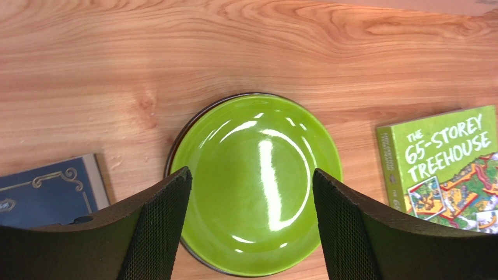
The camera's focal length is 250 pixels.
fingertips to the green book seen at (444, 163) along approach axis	7.1 cm
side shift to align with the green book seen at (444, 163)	right 20.1 cm
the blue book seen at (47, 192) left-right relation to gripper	left
